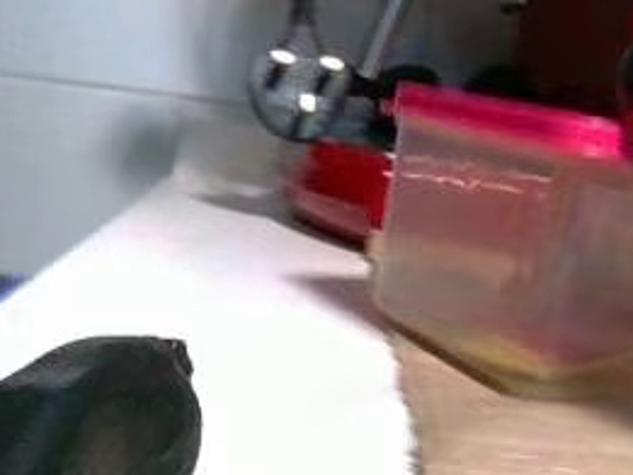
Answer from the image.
| lens-to-spot at (309, 352) distance | 10.2 inches |
| range to the spot at (381, 376) | 9.5 inches |
| estimated depth of the spot at (408, 342) | 10.8 inches |
| camera range gap the container at (544, 260) over the spot at (447, 439) | 1.7 inches |
| 3D distance between the container at (544, 260) and the spot at (425, 151) | 2.3 inches |
